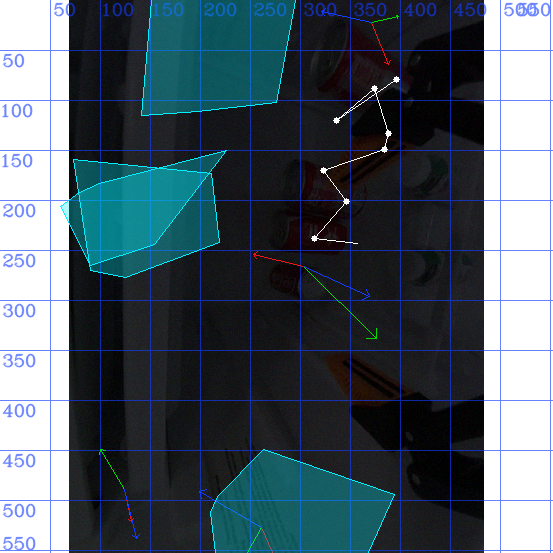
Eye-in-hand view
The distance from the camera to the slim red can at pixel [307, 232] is 26 cm.
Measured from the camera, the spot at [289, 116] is 37 cm away.
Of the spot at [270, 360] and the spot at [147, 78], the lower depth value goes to the spot at [147, 78].
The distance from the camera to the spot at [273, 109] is 35 cm.
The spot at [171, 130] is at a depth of 8 cm.
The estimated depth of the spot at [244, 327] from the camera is 31 cm.
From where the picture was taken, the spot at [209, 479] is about 11 cm away.
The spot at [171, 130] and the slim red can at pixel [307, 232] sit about 20 cm from each other.
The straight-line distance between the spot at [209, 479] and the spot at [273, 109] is 46 cm.
